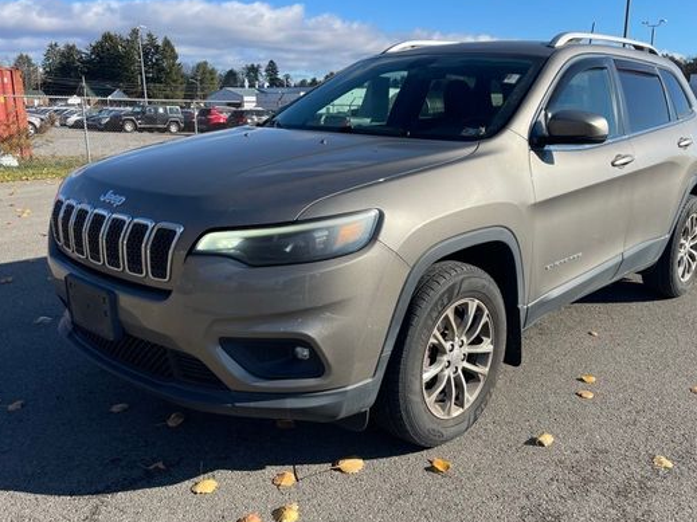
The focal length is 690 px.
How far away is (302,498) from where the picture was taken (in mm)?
2849

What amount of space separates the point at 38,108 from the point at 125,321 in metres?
33.1

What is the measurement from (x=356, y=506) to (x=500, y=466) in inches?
27.8

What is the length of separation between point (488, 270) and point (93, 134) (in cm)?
3162

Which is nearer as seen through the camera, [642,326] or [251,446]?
[251,446]

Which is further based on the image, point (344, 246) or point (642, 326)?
point (642, 326)

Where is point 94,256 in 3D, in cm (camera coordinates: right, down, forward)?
(-108, -2, 298)

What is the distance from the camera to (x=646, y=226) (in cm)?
457

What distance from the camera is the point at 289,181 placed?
9.01ft

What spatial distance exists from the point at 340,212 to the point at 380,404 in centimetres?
90

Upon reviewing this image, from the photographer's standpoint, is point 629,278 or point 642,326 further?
point 629,278

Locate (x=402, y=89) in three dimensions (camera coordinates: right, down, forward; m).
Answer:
(0.32, -1.01, 4.03)

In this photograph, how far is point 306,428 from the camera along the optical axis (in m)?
3.43

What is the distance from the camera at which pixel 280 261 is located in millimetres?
2532

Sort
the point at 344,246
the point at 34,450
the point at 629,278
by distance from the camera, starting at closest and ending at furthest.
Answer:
the point at 344,246
the point at 34,450
the point at 629,278

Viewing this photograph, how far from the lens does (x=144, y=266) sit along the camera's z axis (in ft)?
8.94

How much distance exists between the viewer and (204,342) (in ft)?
8.59

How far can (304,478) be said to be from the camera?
2.99 meters

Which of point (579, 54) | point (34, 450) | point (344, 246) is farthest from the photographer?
point (579, 54)

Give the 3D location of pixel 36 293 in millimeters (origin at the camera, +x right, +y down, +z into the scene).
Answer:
(-2434, 252, 5494)

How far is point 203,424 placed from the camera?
3.45 metres

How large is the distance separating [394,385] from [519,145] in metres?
1.34

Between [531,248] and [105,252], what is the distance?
1977 millimetres
